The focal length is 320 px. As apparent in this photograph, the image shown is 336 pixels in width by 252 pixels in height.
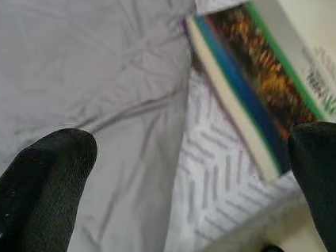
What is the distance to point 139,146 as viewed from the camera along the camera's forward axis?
28.2cm

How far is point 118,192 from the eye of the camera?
0.26 meters

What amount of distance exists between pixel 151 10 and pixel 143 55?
0.07 metres

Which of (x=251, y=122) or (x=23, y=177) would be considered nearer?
(x=23, y=177)

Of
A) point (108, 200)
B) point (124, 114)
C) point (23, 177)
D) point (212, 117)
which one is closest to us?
point (23, 177)

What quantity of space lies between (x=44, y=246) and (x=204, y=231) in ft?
0.85

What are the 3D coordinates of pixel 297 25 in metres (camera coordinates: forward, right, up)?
(0.383, 0.158, 0.122)

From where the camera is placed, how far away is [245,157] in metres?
0.33

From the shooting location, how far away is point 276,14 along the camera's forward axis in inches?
15.25

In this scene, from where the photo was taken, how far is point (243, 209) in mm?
323

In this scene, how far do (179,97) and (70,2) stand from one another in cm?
18.6

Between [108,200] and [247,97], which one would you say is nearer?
[108,200]

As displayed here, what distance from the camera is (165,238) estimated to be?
28.6cm

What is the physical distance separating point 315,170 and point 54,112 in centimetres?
25.8

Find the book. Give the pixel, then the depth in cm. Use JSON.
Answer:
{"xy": [269, 73], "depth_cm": 35.8}

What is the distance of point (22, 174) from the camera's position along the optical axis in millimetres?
70

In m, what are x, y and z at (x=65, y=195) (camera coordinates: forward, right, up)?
(0.080, -0.025, -0.017)

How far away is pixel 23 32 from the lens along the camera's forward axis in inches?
13.82
